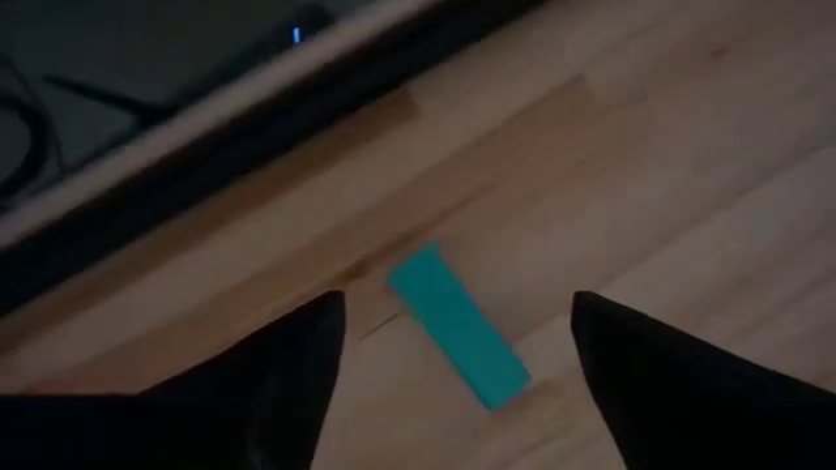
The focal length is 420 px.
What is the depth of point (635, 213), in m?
0.200
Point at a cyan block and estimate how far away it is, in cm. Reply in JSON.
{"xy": [460, 325], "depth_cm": 18.4}
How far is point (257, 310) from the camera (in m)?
0.195
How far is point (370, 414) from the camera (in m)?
0.193
